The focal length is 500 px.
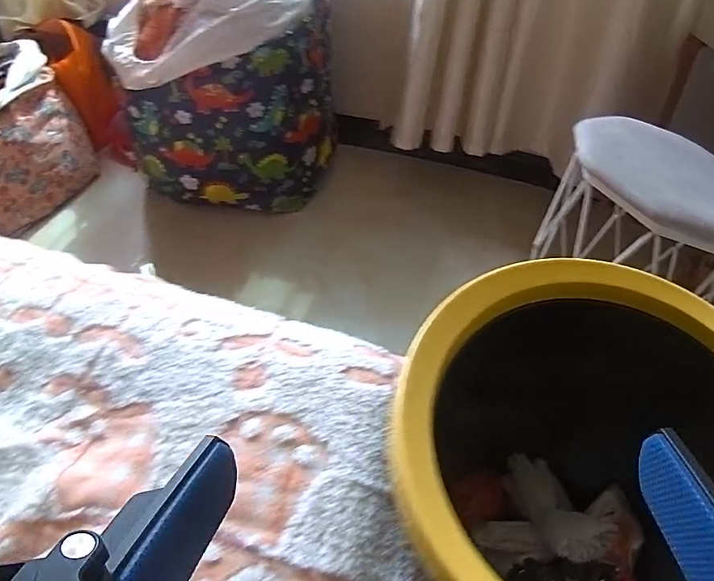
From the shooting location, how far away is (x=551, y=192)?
136.2 cm

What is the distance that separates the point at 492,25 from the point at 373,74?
0.365 meters

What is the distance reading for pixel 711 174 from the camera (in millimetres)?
647

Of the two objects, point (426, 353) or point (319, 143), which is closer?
point (426, 353)

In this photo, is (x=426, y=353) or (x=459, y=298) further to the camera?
(x=459, y=298)

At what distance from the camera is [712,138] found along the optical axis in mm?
1047

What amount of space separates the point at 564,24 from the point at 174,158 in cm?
97.6

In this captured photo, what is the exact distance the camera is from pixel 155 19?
88.7 centimetres

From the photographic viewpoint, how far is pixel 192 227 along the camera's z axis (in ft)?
3.836

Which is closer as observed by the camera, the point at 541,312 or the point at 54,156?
the point at 541,312

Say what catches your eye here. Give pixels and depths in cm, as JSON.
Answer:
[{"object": "white-and-peach blanket", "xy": [27, 375], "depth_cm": 24.8}]

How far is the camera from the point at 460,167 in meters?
1.410

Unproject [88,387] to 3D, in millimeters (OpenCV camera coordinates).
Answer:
(-154, 52, 250)

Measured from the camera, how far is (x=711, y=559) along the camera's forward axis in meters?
0.062

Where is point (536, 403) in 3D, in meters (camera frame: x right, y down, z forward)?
(0.144, 0.092, 0.378)

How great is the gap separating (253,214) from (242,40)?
45.1 centimetres

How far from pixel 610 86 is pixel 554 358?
96.8 centimetres

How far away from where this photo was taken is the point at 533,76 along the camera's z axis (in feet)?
3.627
